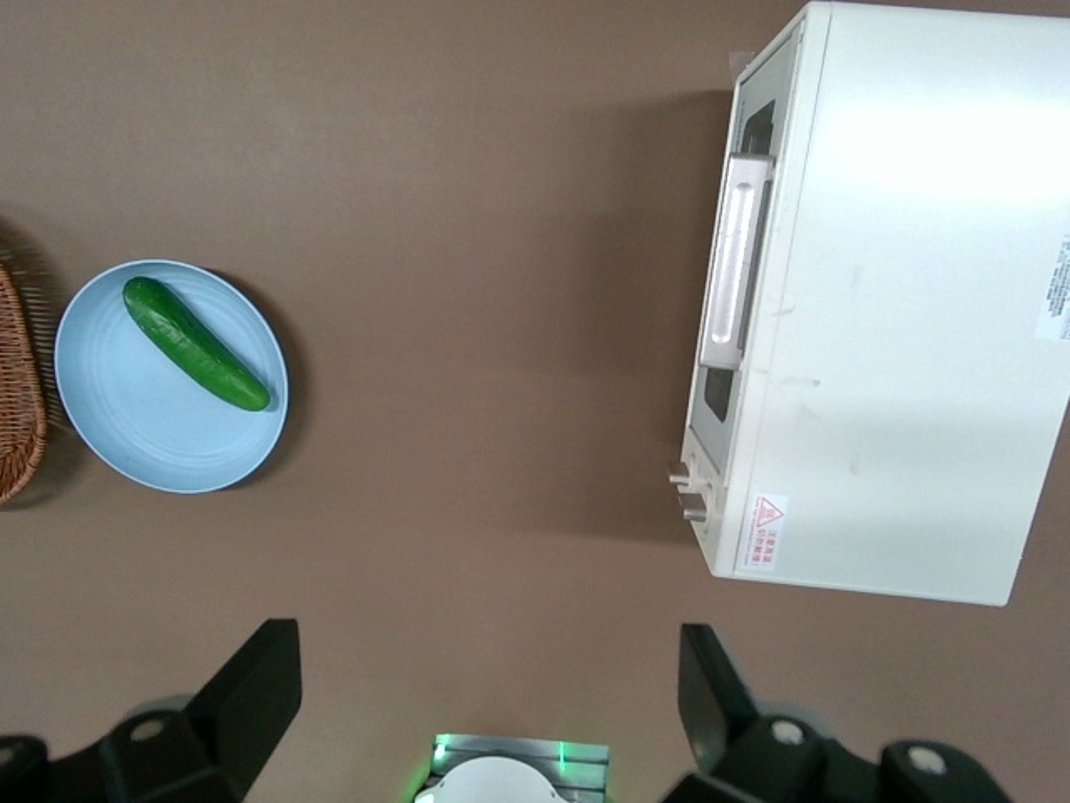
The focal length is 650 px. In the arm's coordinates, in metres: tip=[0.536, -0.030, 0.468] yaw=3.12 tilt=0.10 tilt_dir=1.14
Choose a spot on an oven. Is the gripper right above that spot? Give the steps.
Oven: pixel (885, 301)
Where the gripper would land: (553, 350)
Gap right in the picture ≈ 0.208 m
Gap up in the picture ≈ 0.056 m
Picture right, in the arm's axes = (cos(yaw), sin(yaw)) = (cos(3.12), sin(3.12)) = (-1.000, 0.022)
Picture up, in the arm's axes = (-sin(yaw), cos(yaw)) = (-0.022, -1.000)
Move = gap right · picture right + gap up · picture up = 0.208 · (-1.000, 0.022) + 0.056 · (-0.022, -1.000) = (-0.209, -0.051) m
New position = tip + move = (0.536, -0.030) + (-0.209, -0.051) = (0.327, -0.081) m
Distance to move = √((-0.209)² + (-0.051)²) = 0.215 m
Lined up (within 0.02 m)? 0.215 ≥ 0.02, so no
